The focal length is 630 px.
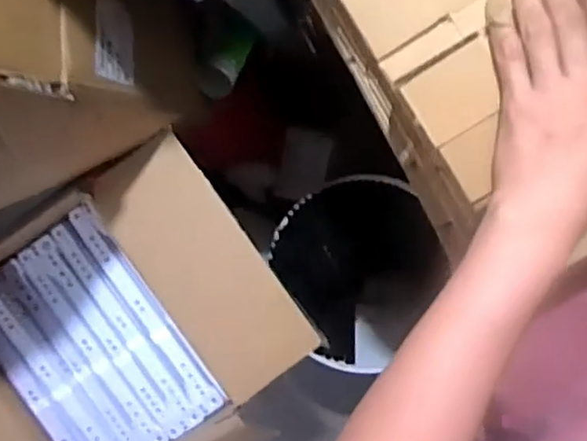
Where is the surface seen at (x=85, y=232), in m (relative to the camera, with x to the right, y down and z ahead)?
(-0.248, 0.014, 0.767)

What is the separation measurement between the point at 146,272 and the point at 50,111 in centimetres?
29.1

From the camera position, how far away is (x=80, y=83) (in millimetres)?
535

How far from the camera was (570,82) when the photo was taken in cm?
38.4

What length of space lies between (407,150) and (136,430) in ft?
1.69

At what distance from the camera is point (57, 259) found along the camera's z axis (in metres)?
0.79

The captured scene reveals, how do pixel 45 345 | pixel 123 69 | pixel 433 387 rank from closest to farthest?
1. pixel 433 387
2. pixel 123 69
3. pixel 45 345

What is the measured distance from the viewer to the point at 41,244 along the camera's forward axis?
0.79 meters

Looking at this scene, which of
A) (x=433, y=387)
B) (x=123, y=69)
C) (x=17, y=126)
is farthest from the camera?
(x=123, y=69)

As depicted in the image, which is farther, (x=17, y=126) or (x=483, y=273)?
(x=17, y=126)

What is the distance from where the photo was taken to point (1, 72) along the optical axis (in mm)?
455

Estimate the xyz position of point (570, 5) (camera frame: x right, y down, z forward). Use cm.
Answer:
(17.5, -13.6, 38.5)

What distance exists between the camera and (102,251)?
2.529ft

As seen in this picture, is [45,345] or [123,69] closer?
[123,69]

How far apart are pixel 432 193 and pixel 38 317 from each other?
1.768 ft

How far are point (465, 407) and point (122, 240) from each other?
48.9 centimetres

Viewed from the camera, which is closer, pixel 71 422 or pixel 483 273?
pixel 483 273

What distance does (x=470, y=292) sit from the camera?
1.257 feet

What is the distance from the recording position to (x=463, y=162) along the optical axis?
1.405 feet

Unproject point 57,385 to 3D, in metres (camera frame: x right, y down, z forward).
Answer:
(-0.292, 0.205, 0.797)

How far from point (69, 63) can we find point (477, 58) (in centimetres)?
32.3

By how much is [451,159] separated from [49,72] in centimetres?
31.7

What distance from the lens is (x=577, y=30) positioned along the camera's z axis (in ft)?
1.26
